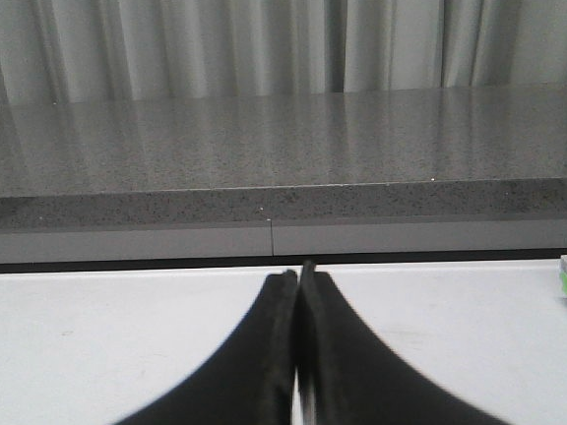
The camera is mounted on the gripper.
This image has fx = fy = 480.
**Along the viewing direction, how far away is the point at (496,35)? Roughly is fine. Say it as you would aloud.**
one hundred six centimetres

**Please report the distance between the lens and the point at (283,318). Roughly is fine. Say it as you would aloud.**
ten centimetres

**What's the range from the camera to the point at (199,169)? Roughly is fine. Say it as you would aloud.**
fifty-nine centimetres

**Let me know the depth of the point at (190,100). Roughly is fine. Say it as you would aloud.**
one hundred eleven centimetres

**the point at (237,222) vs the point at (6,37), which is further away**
the point at (6,37)

